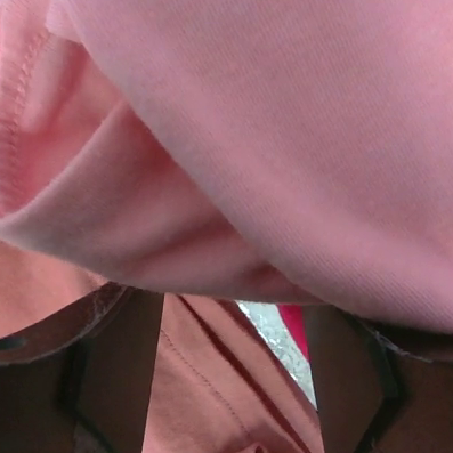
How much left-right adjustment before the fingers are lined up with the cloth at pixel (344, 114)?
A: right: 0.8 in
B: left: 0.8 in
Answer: A: right: 0.8 in
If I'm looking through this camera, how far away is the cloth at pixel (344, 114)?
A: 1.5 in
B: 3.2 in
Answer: B: 3.2 in
